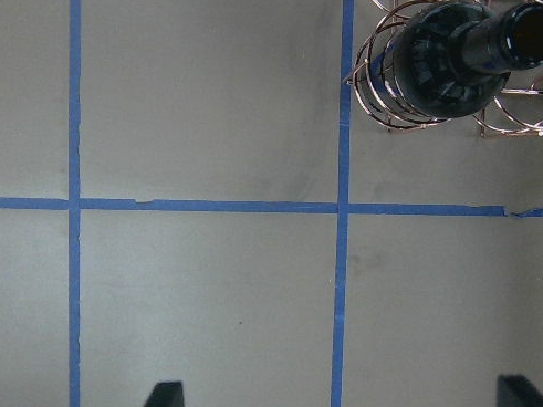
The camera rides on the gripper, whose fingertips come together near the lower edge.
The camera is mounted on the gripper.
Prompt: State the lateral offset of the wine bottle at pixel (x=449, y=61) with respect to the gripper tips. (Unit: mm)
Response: right: 71 mm

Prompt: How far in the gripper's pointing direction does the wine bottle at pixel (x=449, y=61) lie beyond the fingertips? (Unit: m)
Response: 0.135 m

